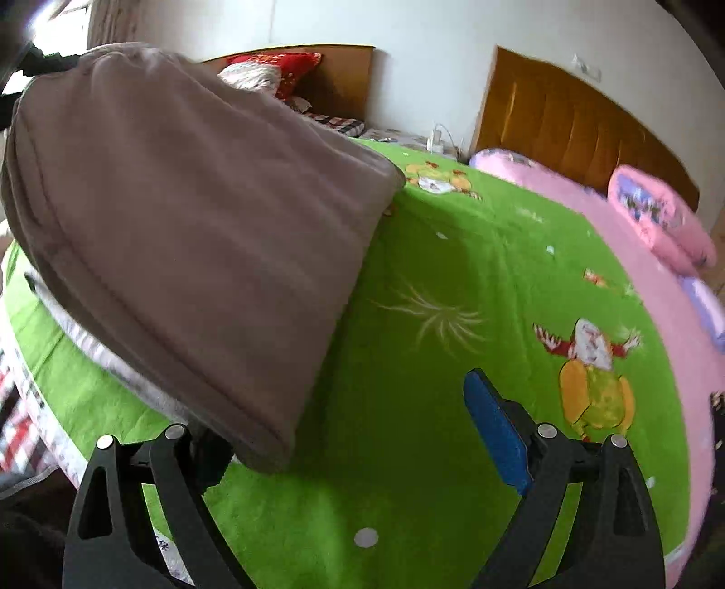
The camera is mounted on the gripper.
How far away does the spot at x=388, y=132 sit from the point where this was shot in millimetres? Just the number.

1267

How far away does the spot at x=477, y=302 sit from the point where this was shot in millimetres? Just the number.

200

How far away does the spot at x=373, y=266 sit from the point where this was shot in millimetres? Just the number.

209

